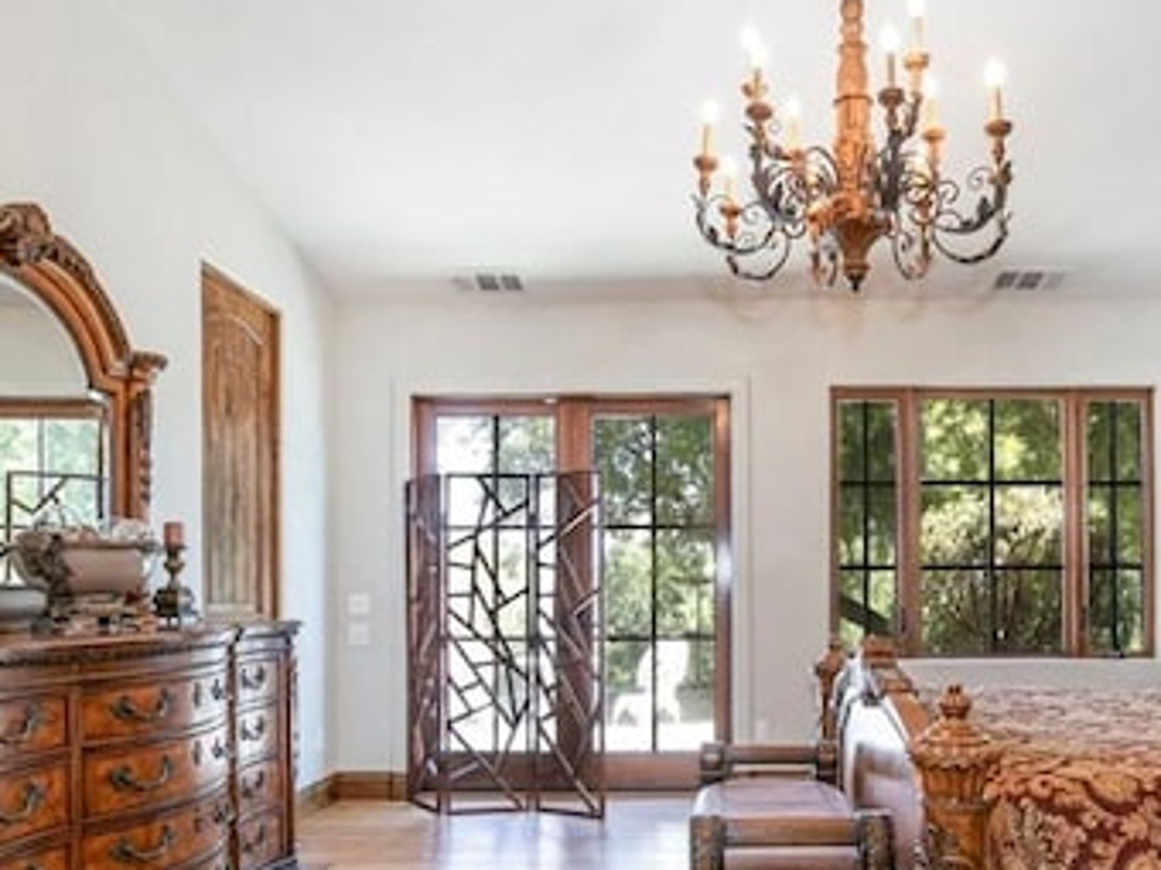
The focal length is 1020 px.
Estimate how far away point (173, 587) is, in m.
3.36
